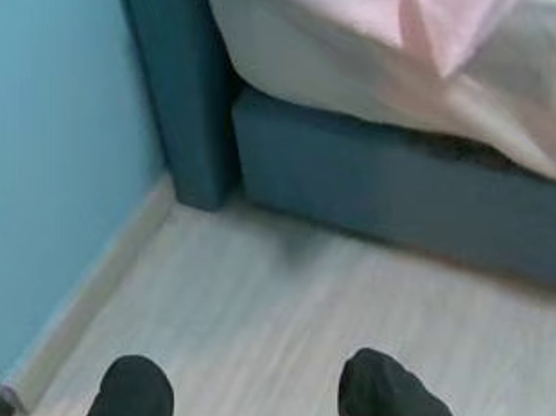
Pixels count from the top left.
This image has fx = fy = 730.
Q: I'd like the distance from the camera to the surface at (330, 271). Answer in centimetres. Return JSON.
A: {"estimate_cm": 103.1}
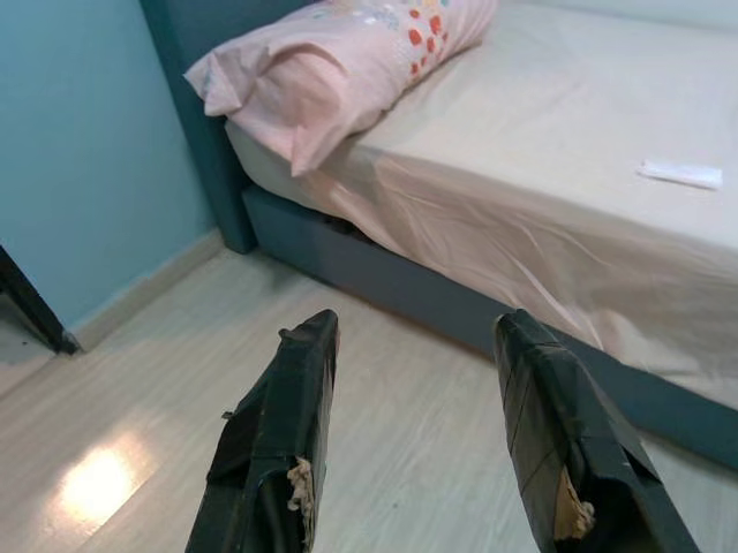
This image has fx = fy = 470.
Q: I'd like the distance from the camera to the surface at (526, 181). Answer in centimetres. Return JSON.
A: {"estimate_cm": 67.0}
